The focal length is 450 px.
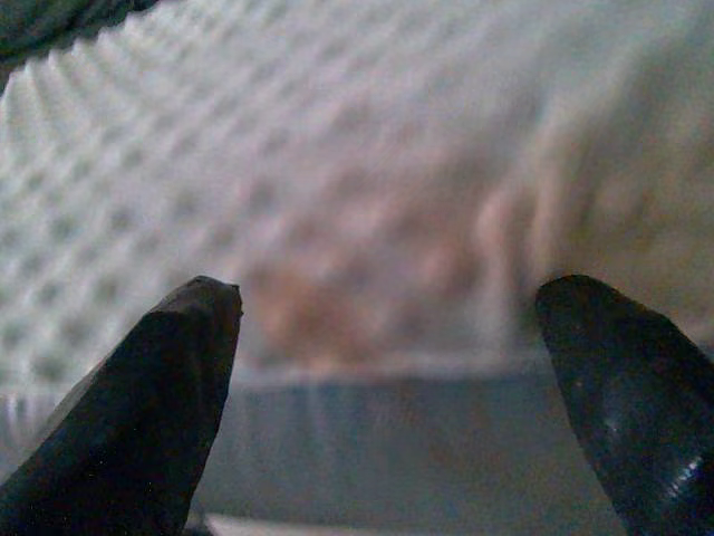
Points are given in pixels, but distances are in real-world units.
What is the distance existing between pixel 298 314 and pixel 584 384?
0.069 metres

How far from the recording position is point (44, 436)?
0.202 feet

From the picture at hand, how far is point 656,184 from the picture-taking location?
0.322ft

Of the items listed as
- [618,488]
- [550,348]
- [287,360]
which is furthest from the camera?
[287,360]

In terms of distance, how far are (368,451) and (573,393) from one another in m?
0.062

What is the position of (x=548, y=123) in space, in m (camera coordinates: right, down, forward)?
(0.046, -0.033, 0.107)

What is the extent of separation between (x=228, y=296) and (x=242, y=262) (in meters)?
0.029

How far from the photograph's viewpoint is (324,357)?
0.119 metres

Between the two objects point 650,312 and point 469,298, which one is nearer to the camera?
point 650,312

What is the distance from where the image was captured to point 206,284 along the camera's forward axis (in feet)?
0.306

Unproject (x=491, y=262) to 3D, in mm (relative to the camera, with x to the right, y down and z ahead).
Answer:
(30, 0, 102)

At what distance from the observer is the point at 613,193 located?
0.099 metres

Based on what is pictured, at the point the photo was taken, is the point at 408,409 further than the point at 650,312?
Yes

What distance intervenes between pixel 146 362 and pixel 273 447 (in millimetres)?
79

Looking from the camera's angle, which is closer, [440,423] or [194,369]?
[194,369]

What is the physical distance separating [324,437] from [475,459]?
0.042 meters

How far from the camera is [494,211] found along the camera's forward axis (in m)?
0.104

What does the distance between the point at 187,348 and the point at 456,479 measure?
0.082 metres

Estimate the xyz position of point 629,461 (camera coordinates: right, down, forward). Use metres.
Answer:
(0.042, 0.031, 0.068)

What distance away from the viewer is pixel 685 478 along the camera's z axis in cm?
5.8

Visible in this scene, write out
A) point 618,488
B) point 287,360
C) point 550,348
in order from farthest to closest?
point 287,360 → point 550,348 → point 618,488

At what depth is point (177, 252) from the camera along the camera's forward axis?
131mm

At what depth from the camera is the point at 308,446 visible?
12.9cm
